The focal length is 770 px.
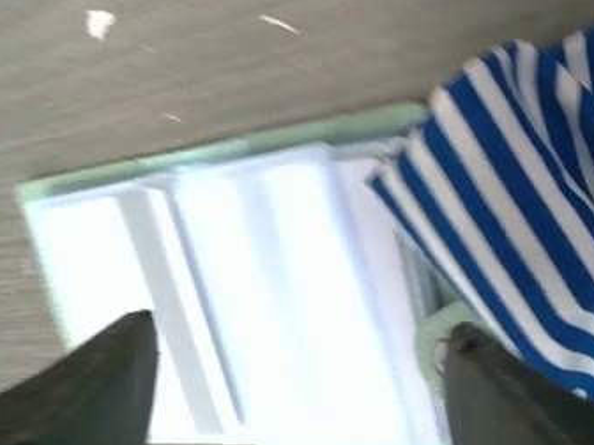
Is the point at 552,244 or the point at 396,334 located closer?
the point at 552,244

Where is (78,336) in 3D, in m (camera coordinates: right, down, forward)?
(-0.078, 0.041, 0.276)

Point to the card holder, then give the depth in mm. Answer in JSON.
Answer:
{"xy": [218, 292], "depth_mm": 233}

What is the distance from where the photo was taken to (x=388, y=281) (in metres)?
0.201

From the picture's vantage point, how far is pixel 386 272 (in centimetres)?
20.1

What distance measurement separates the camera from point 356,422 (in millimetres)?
221

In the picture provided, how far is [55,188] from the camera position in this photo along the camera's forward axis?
0.896ft

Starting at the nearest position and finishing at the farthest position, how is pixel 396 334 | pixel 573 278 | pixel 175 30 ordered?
pixel 573 278, pixel 396 334, pixel 175 30

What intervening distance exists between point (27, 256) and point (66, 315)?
0.033m

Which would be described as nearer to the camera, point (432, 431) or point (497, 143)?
point (497, 143)

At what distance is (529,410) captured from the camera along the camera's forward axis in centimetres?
9.6

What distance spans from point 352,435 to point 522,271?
0.298 feet

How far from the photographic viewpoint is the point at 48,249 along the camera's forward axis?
268mm

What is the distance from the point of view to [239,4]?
0.692 feet

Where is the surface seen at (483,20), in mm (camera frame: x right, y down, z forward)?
(43, -47, 178)

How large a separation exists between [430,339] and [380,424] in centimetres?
3.4

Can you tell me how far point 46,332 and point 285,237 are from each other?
0.447 ft

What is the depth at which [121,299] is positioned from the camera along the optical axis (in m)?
0.255
